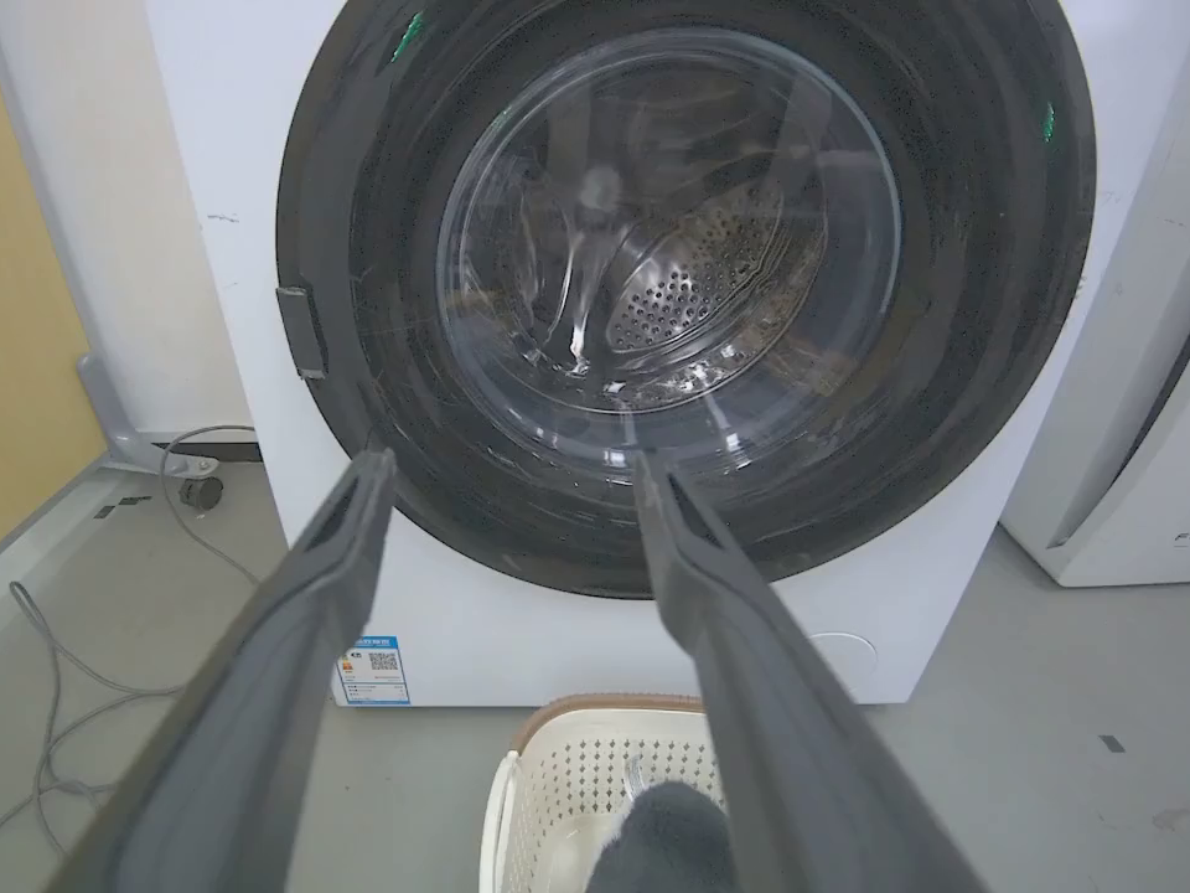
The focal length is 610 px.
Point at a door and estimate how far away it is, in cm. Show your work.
Position in the image: (977, 311)
Opposite edges: (278, 299), (1069, 299)
Size in pixels = 1069 − 278 = 791 px
Physical size ≈ 47.8 cm
Depth = focal length × physical size ÷ size in pixels = 610 × 47.8 ÷ 791 = 36.9 cm
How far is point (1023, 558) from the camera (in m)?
0.840
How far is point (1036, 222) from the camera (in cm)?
33.4
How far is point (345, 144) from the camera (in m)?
0.337
